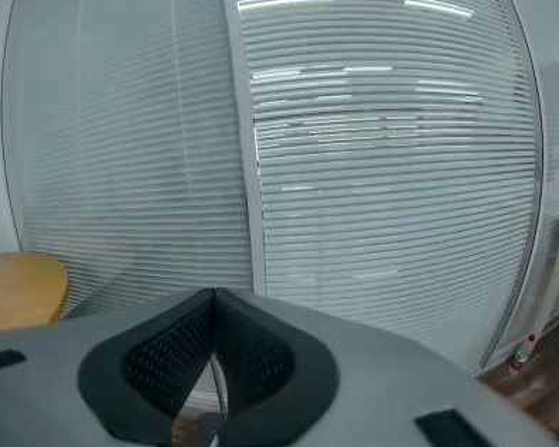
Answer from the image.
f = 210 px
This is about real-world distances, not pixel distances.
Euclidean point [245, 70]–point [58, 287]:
0.751m.
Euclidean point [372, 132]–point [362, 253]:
0.291m.
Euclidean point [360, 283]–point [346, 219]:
0.184m.
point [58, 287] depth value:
0.376m.
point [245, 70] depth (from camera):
0.404m.
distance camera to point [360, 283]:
0.578m.
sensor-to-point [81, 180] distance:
0.446m.
